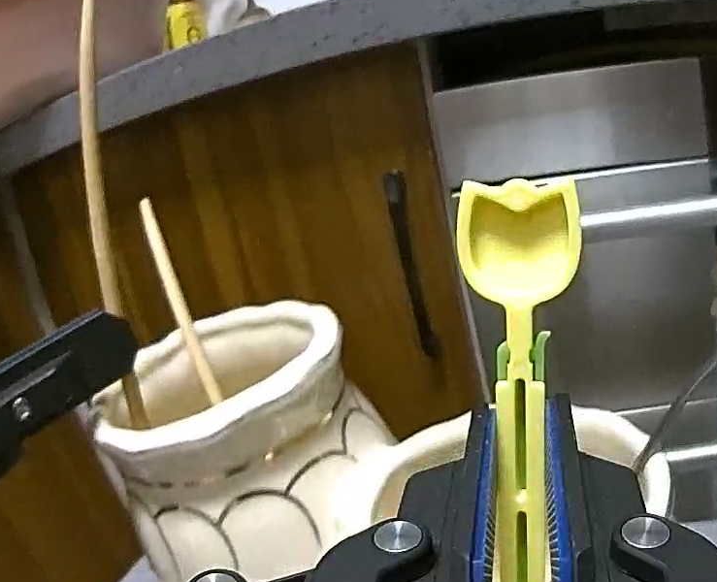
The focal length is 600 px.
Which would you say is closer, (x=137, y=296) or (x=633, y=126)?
(x=633, y=126)

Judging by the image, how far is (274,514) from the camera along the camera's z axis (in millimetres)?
145

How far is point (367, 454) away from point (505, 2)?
320 millimetres

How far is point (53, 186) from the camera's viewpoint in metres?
0.56

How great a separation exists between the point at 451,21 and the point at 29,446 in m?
0.59

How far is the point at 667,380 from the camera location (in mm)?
446

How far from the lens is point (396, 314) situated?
491 millimetres

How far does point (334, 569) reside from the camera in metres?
0.08

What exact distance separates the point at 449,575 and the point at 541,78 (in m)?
0.39

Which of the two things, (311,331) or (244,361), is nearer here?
(311,331)

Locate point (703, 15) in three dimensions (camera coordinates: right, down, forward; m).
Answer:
(0.263, -0.225, 0.381)

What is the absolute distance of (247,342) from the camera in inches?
8.07

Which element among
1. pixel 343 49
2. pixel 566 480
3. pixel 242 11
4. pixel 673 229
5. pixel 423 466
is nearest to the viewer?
pixel 566 480

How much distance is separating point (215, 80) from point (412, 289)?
0.742 ft

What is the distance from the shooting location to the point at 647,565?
68 millimetres

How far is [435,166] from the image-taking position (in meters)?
0.44

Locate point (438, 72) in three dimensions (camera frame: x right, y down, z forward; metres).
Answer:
(0.055, -0.167, 0.435)
